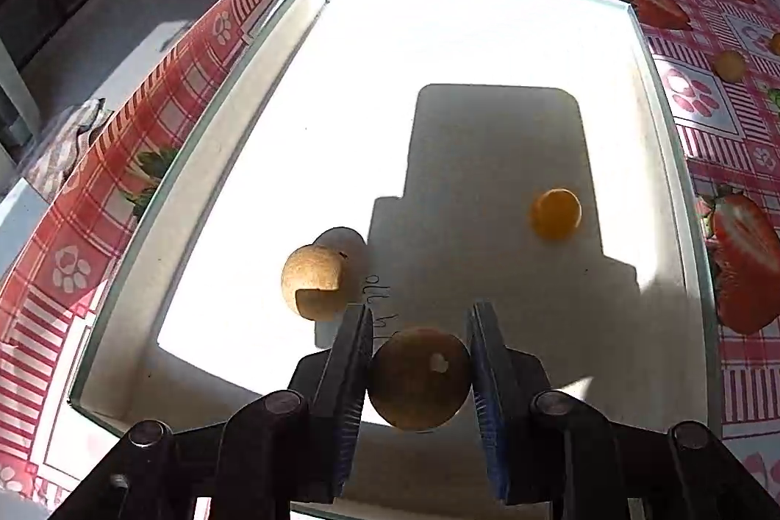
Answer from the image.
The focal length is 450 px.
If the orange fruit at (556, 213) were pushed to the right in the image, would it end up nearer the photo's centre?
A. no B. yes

A

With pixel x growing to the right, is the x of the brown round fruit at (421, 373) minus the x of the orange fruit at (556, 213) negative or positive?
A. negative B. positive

A

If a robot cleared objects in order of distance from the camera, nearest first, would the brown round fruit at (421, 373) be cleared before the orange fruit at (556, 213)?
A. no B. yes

B

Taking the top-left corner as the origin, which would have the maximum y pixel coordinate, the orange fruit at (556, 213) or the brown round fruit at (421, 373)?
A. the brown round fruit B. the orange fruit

A

